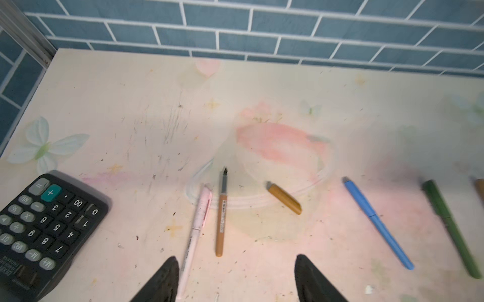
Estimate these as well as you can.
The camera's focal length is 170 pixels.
Is it accurate to tell a viewer of this photo that the pink pen @ (205, 196) sits on the right side of the blue pen @ (350, 185)?
no
Should a stitched panorama frame go on the right or left edge to reveal more space on the pink pen @ (205, 196)'s side of the gripper?
left
